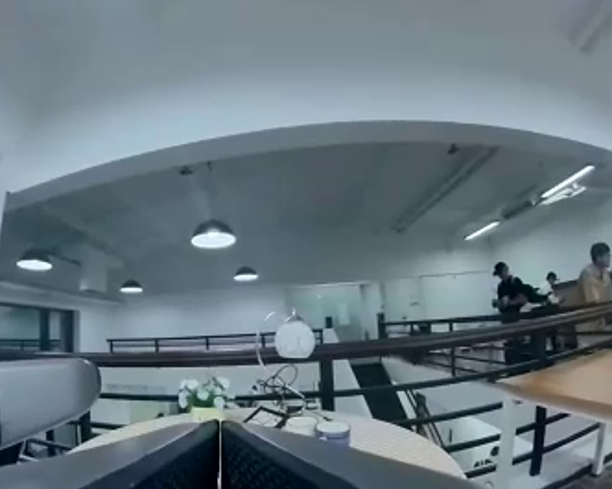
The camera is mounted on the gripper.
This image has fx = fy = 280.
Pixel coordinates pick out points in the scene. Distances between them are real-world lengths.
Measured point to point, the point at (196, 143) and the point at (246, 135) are 0.28 m apart.
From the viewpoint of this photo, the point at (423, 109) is 1.62 m away.
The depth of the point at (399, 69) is 1.74 m.
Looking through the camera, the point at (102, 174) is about 1.44 m away.
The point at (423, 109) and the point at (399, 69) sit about 0.37 m from each other.
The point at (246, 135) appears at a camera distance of 1.49 m.
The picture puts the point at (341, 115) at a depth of 1.55 m.
